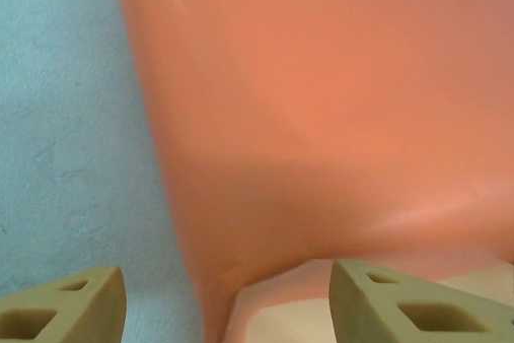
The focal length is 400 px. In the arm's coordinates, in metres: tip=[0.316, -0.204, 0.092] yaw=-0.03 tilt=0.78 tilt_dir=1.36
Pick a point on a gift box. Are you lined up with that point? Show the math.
Gift box: pixel (294, 338)
Where the gripper would land if lowered straight down: (190, 271)
Gap right in the picture ~ 0.044 m
Gap up in the picture ~ -0.027 m
Picture right, in the arm's axes = (cos(yaw), sin(yaw)) = (cos(-0.03), sin(-0.03)) = (1.000, -0.030)
Picture up, in the arm's axes = (-sin(yaw), cos(yaw)) = (0.030, 1.000)
Move = gap right * picture right + gap up * picture up = 0.044 * (1.000, -0.030) + (-0.027) * (0.030, 1.000) = (0.043, -0.028) m
New position = tip + move = (0.316, -0.204) + (0.043, -0.028) = (0.359, -0.232) m
Length of the move = sqrt(0.043**2 + (-0.028)**2) = 0.051 m
Lined up (within 0.02 m)? 0.051 >= 0.02, so no
